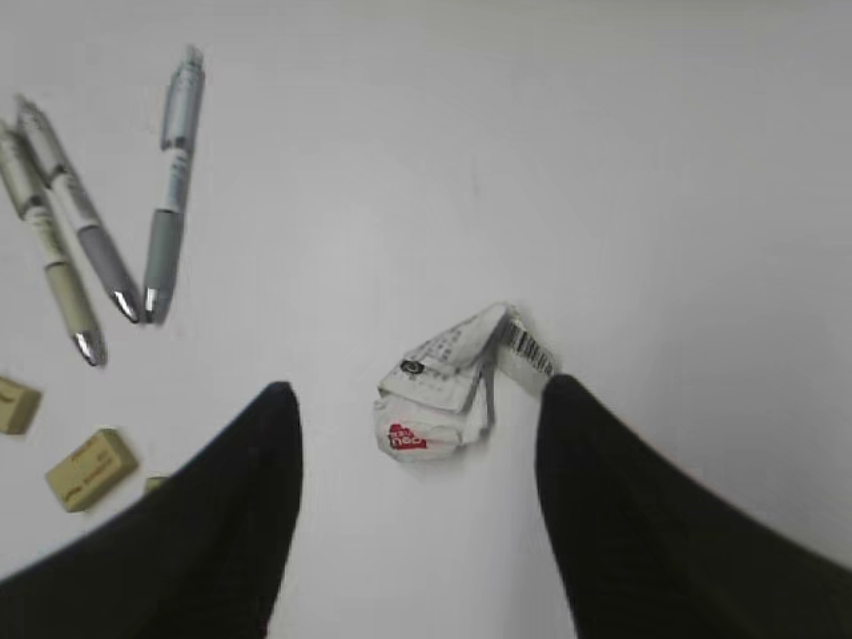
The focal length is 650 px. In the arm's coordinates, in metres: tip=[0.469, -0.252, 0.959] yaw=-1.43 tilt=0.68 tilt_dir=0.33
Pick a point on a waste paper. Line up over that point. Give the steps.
Waste paper: pixel (453, 378)
Spot straight below the gripper: (471, 444)
Gap right in the picture ≈ -0.006 m
Gap up in the picture ≈ 0.026 m
Picture right, in the arm's axes = (cos(yaw), sin(yaw)) = (cos(-1.43), sin(-1.43)) = (0.140, -0.990)
Picture up, in the arm's axes = (-sin(yaw), cos(yaw)) = (0.990, 0.140)
Move = gap right · picture right + gap up · picture up = -0.006 · (0.140, -0.990) + 0.026 · (0.990, 0.140) = (0.025, 0.010) m
New position = tip + move = (0.469, -0.252) + (0.025, 0.010) = (0.494, -0.242) m
Length of the move = √(0.025² + 0.010²) = 0.027 m
Lined up before moving (within 0.02 m)? 0.027 ≥ 0.02, so no
